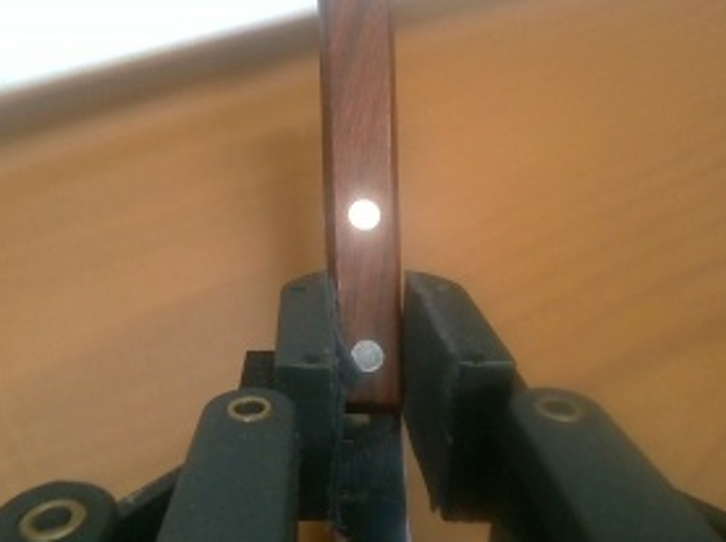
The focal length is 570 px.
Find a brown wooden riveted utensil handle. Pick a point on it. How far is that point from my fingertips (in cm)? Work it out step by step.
Where the fingertips would meet: pixel (360, 324), depth ~ 11.2 cm
Brown wooden riveted utensil handle: pixel (357, 37), depth ~ 10.1 cm
Ahead = object depth - fingertip depth = 10.1 - 11.2 = -1.1 cm
Right of the fingertips ~ -0.1 cm
Down from the fingertips ~ -5.1 cm
Distance = sqrt(ahead**2 + right**2 + down**2) = sqrt((-1.1)**2 + (-0.1)**2 + (-5.1)**2) = 5.2 cm
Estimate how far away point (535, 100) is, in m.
0.187
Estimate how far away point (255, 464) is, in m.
0.064
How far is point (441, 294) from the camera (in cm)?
9.5
